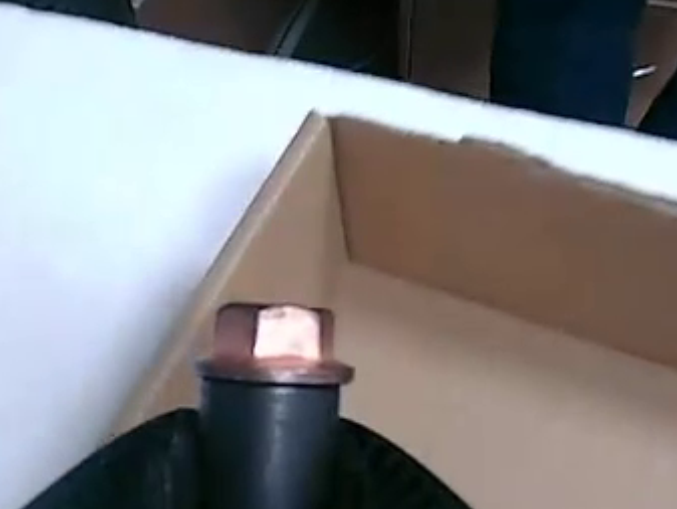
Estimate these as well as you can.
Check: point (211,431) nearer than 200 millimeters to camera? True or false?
True
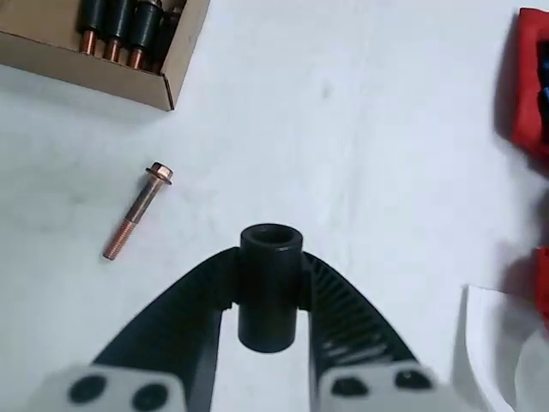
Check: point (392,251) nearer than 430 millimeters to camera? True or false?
True
